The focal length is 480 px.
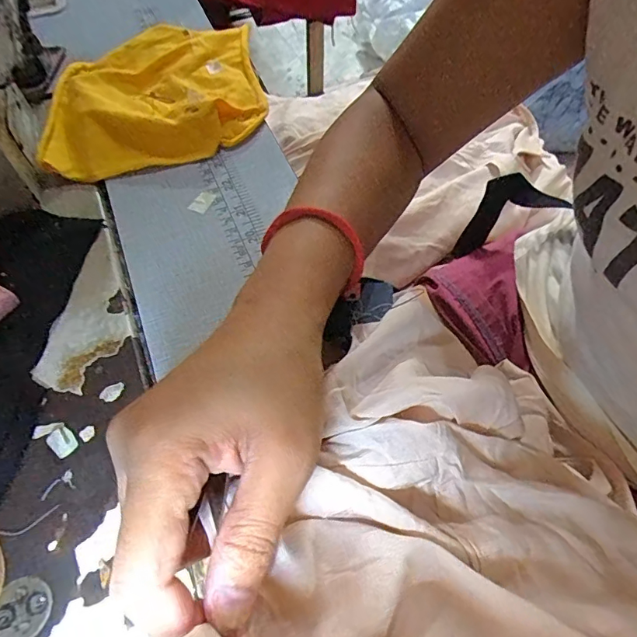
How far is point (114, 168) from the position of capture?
331mm

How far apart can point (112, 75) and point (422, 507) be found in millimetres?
372

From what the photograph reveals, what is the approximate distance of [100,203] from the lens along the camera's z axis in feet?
1.04

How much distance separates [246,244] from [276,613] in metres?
0.20

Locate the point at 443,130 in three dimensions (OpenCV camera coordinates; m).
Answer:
(0.081, -0.121, 0.306)

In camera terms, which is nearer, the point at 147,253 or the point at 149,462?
the point at 149,462

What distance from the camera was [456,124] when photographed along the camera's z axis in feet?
0.99

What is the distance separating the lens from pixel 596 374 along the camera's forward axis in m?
0.29

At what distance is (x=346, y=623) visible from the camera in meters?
0.16

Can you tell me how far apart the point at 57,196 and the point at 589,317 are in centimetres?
34.9

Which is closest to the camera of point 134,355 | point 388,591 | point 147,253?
point 388,591

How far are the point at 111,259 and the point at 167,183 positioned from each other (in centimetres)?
7.0

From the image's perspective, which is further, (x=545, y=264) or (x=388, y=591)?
(x=545, y=264)

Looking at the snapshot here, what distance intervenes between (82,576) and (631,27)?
31.8cm

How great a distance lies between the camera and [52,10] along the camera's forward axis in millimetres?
464

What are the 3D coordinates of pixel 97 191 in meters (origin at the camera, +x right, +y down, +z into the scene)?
(-0.149, -0.086, 0.322)

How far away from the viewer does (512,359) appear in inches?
14.19

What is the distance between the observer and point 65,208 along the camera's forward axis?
0.32 metres

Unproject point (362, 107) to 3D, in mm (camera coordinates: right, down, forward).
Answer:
(29, -138, 312)

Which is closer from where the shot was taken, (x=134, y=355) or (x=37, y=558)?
(x=37, y=558)

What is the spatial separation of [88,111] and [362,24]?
170.5cm

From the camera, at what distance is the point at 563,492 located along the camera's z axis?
0.22 metres

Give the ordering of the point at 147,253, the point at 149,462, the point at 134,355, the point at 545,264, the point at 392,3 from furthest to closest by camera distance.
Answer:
the point at 392,3 → the point at 545,264 → the point at 147,253 → the point at 134,355 → the point at 149,462
